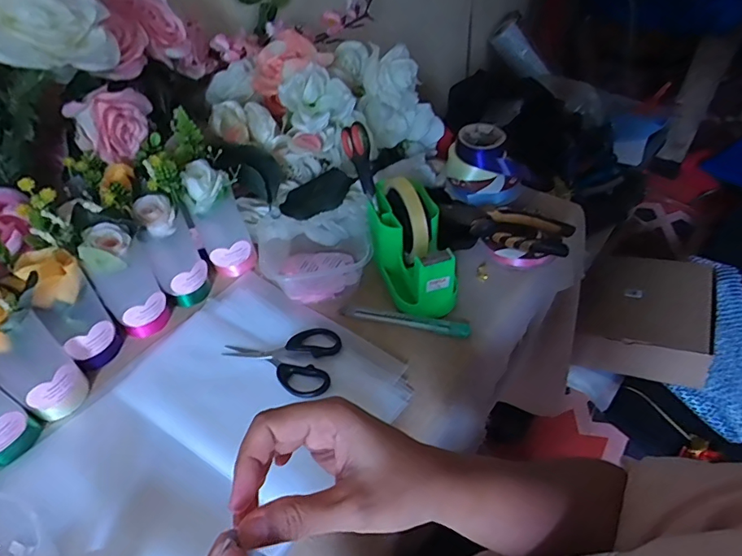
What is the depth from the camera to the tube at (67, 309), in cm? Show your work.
Edges: (29, 250), (99, 368)
Physical size across the view ≈ 12.8 cm
Apparent size = sqrt((99 - 29)^2 + (368 - 250)^2) = 137 px
Focal length ≈ 480 px
Depth = focal length * physical size / apparent size = 480 * 12.8 / 137 = 44.8 cm
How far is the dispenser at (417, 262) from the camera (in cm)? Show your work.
Edges: (388, 179), (434, 317)
Physical size across the view ≈ 15.6 cm
Apparent size = sqrt((434 - 388)^2 + (317 - 179)^2) = 145 px
Depth = focal length * physical size / apparent size = 480 * 15.6 / 145 = 51.6 cm
